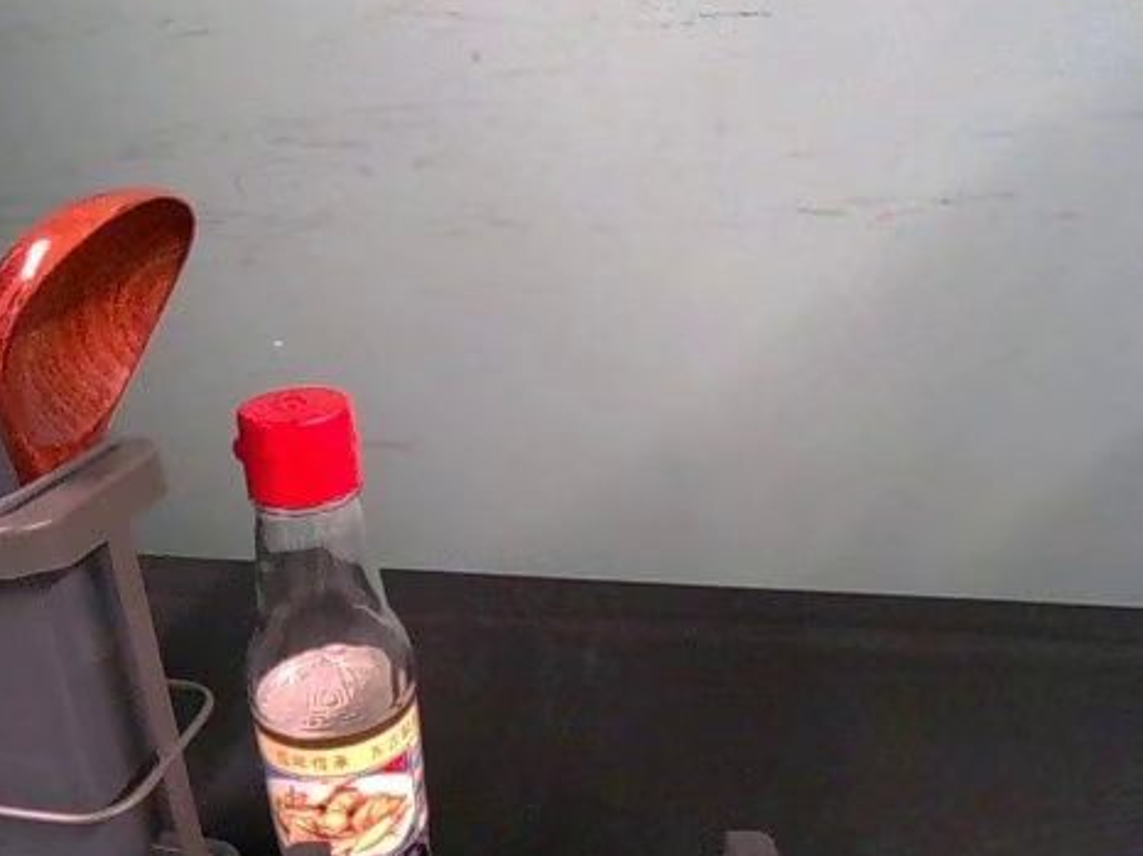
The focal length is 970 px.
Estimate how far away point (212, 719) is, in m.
0.420
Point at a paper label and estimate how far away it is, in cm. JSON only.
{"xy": [347, 795], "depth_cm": 28.8}
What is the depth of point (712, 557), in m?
0.817
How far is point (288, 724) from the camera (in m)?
0.279
